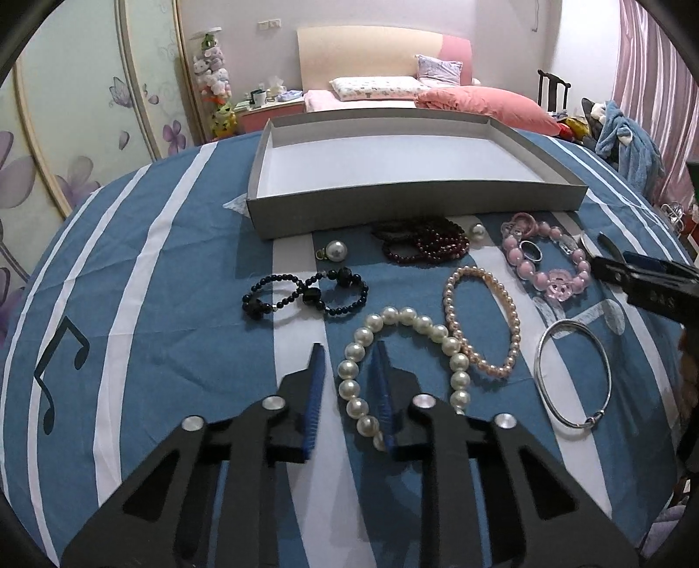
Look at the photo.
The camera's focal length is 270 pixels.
**What depth would a depth sensor at the camera report for the point at (525, 312) in cm?**
Approximately 13.8cm.

**Tell me how far into the scene the point at (327, 377) sits, measured from the camera. Report lengths in cm.**
Approximately 12.1cm.

**Tell me which of the point at (566, 326) and the point at (388, 81) is more distant from the lens.**
The point at (388, 81).

**depth from camera for the point at (371, 332)
Report lengths in cm.**
Approximately 12.8cm.

**Estimate the camera's range to the point at (387, 159). Report lengths in cm.**
Approximately 25.6cm.

**Is the separation between the point at (517, 288) and the camera under 30cm? Write 1 for yes and 0 for no.**
1

**What is the true 3D distance from the point at (388, 81) to the point at (517, 288) in cm?**
Approximately 196.7cm.

